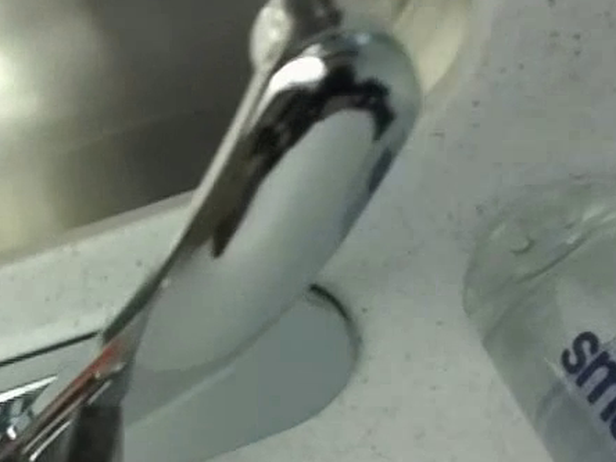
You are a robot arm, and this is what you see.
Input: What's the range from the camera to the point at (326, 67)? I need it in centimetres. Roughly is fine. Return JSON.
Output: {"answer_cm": 16}
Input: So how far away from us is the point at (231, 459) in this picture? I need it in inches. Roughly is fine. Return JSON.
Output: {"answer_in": 15}
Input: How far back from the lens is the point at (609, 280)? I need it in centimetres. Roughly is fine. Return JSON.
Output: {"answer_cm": 31}
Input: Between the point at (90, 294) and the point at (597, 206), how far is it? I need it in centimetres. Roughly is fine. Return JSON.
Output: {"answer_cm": 17}
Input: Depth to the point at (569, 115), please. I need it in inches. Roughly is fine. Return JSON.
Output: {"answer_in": 13}
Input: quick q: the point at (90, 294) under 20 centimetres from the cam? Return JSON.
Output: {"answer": false}
